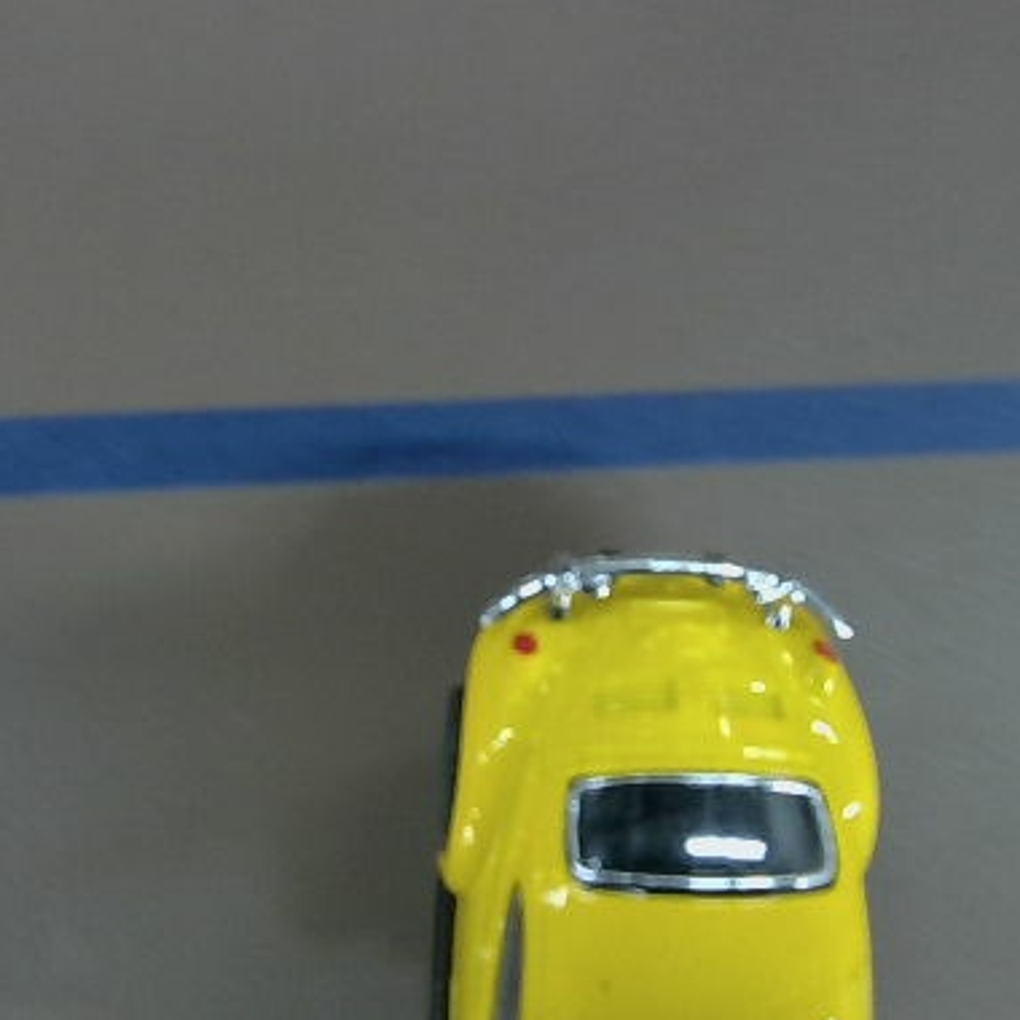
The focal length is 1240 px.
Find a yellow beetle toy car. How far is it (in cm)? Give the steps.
Location: (653, 964)
Endpoints: (441, 864), (868, 864)
Span in pixels = 868 - 441 = 427 px
Physical span ~ 4.0 cm
Depth = focal length * physical span / span in pixels = 1240 * 4.0 / 427 = 11.6 cm
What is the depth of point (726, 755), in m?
0.113
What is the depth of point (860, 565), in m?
0.181
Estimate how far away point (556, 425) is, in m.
0.175
